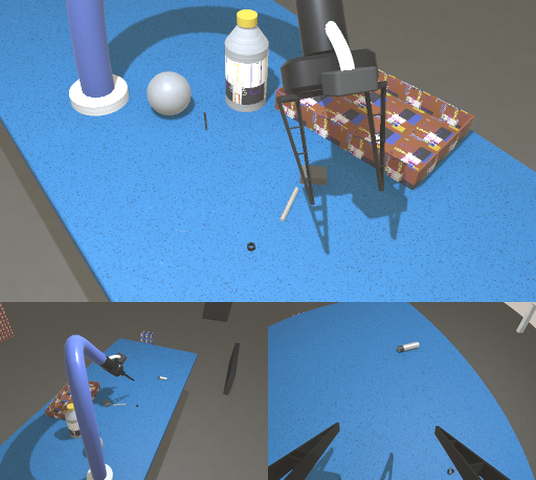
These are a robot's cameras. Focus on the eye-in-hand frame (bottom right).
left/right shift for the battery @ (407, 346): right: 0.042 m
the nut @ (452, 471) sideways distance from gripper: right: 0.096 m
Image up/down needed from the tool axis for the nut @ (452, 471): down
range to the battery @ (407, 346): 0.308 m
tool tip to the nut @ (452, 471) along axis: 0.053 m
